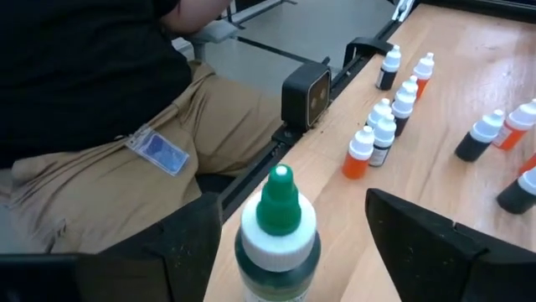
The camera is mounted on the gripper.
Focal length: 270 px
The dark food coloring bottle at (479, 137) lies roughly 7.9 in from the fingertips.
